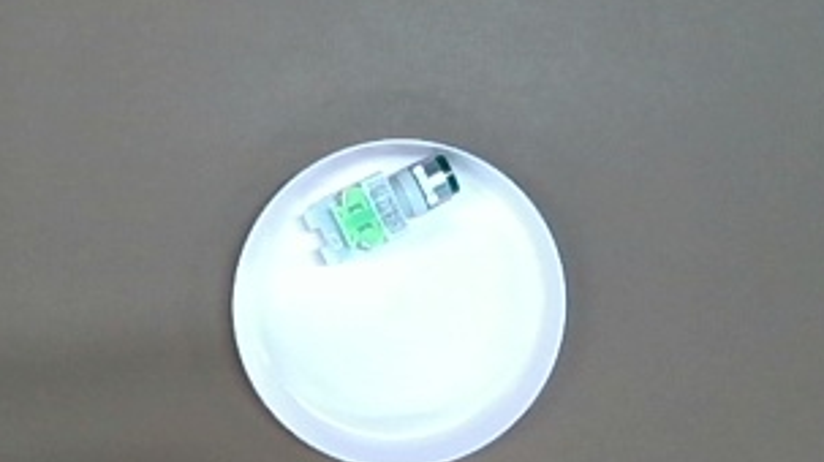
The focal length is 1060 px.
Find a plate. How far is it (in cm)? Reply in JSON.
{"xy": [401, 354], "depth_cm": 59.9}
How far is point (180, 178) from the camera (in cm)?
59.5
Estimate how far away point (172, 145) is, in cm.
59.3
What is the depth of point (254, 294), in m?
0.592
